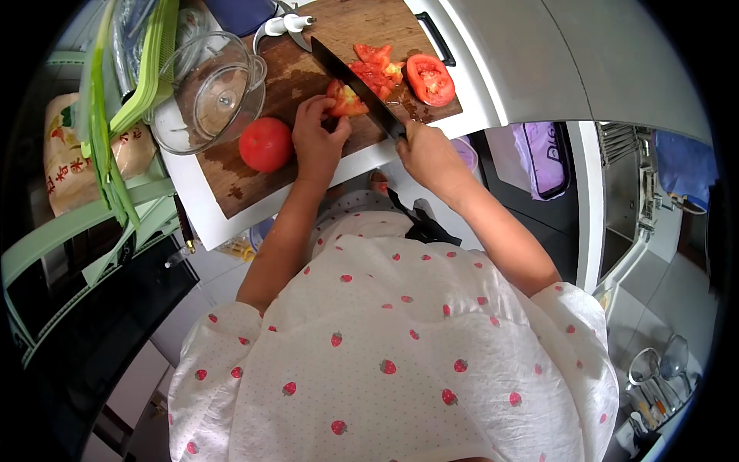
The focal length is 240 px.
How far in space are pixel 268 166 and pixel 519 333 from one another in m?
0.36

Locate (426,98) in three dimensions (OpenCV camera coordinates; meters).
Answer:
(0.092, -0.207, 0.293)

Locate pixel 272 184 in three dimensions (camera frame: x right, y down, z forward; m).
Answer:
(-0.148, -0.091, 0.357)

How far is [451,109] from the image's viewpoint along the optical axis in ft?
1.08

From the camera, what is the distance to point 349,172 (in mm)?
381

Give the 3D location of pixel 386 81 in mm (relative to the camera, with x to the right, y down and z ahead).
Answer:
(34, -241, 299)

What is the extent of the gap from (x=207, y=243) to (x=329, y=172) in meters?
0.31

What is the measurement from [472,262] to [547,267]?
10.5cm

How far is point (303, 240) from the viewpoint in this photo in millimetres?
298

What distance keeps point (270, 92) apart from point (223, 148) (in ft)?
0.39

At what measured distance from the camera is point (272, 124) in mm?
278

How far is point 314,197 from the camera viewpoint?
29.3 cm

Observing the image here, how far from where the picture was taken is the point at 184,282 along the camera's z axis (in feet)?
3.84

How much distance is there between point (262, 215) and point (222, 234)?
0.324 ft

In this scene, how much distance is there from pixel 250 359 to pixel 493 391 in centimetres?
17.1

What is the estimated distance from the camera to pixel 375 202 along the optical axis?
0.68 meters

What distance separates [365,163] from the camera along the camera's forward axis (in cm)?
37.8

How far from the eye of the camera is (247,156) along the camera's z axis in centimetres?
29.3
